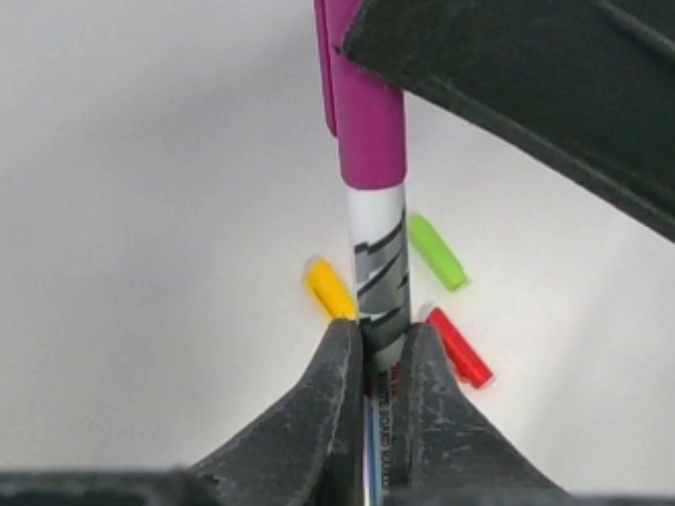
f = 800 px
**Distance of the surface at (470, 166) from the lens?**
42.3 centimetres

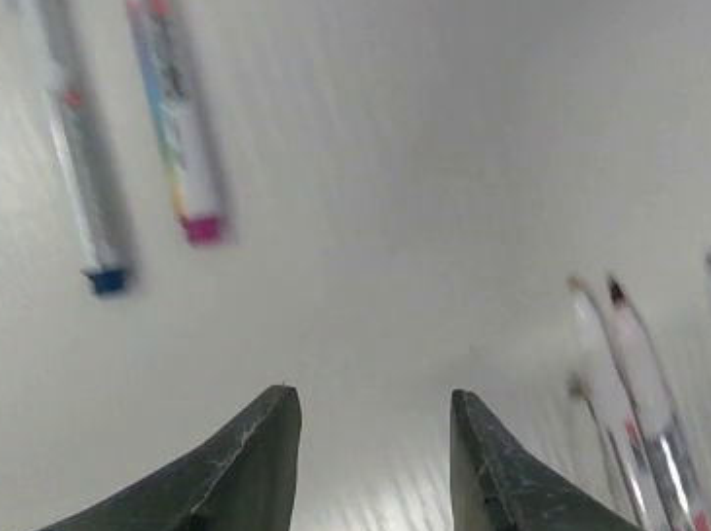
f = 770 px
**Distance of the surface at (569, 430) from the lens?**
20.4 centimetres

